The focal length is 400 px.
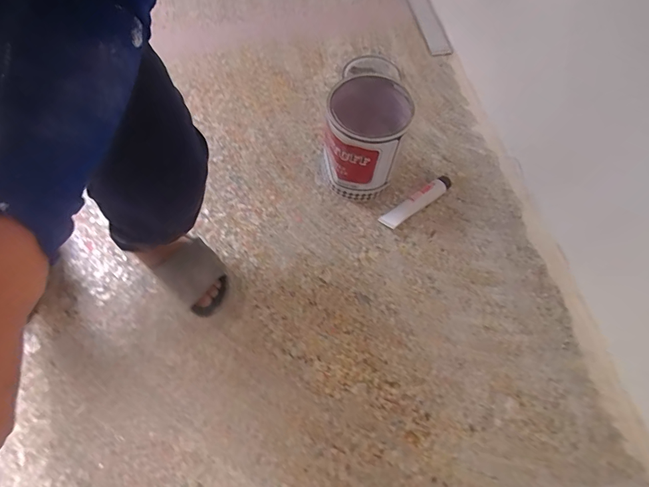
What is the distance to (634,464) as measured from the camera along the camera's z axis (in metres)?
0.68

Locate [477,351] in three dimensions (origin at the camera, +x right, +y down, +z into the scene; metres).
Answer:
(0.279, 0.199, 0.748)

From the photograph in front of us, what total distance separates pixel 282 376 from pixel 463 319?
1.181 feet

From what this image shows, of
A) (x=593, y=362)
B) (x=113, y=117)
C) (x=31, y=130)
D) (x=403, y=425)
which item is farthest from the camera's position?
(x=593, y=362)

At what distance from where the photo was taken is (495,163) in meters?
0.93

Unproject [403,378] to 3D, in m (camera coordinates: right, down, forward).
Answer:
(0.140, 0.241, 0.717)

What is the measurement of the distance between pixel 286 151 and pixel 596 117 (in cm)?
58.4

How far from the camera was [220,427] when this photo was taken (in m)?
0.66

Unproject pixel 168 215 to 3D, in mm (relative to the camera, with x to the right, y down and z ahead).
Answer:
(-184, -32, 453)

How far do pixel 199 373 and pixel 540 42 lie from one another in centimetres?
90.2

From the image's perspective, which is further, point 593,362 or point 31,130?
point 593,362

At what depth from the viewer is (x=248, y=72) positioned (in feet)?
3.37

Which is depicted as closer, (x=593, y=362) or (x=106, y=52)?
(x=106, y=52)

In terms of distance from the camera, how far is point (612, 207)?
2.699 ft

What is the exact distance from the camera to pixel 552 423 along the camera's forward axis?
2.315ft

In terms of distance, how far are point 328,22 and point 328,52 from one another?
0.13 metres

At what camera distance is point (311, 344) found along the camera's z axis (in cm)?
72.8

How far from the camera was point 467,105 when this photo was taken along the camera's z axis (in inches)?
39.49

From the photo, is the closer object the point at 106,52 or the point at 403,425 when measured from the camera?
the point at 106,52

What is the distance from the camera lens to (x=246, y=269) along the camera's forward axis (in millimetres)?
786

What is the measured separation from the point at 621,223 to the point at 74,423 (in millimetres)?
1085

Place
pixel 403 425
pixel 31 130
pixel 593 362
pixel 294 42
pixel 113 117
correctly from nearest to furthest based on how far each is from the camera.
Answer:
pixel 31 130, pixel 113 117, pixel 403 425, pixel 593 362, pixel 294 42

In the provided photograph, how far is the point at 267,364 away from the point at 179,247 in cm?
27.0
